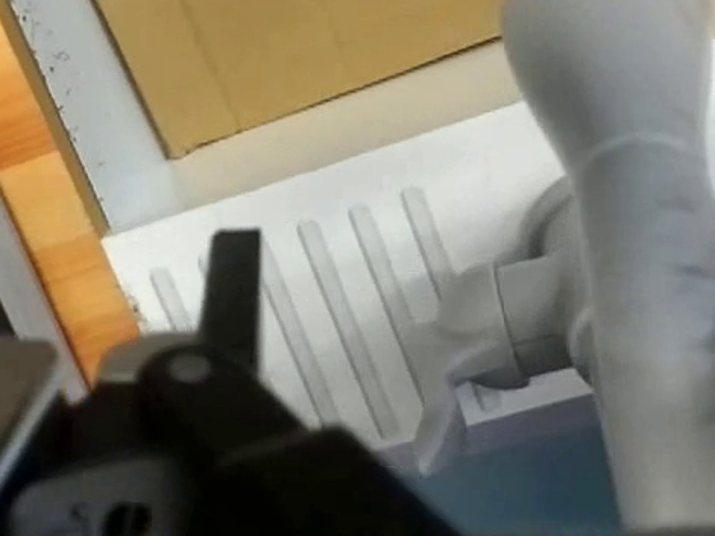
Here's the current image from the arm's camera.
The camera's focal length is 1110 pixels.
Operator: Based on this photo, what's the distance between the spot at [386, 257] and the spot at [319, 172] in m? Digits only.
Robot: 0.04
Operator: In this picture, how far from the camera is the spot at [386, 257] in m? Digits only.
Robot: 0.37
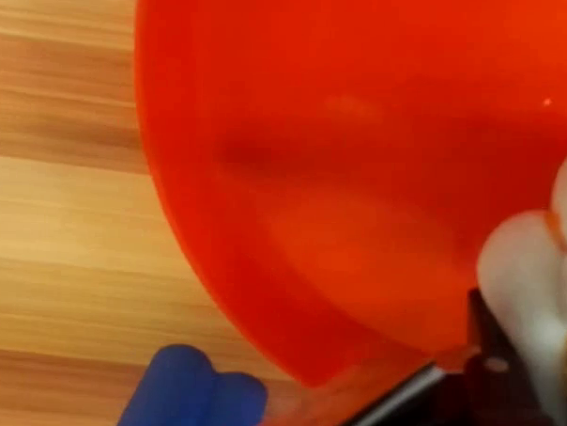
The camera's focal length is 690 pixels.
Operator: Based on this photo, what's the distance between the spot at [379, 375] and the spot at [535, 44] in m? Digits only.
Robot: 0.09
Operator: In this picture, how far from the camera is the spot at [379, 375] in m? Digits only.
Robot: 0.12
